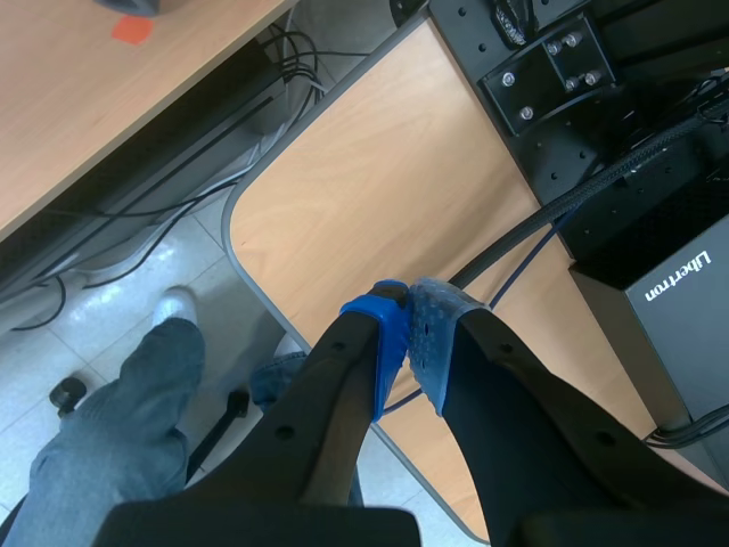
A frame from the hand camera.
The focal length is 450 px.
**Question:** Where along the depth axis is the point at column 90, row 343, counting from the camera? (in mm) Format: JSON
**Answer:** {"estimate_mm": 1100}

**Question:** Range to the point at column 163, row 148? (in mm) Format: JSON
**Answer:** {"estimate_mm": 502}

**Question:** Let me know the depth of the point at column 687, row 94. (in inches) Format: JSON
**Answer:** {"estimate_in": 14.0}

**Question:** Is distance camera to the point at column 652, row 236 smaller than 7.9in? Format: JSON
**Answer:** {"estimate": false}

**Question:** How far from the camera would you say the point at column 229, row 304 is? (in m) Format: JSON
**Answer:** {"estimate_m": 1.125}

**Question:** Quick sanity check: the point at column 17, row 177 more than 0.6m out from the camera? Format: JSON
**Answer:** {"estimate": false}

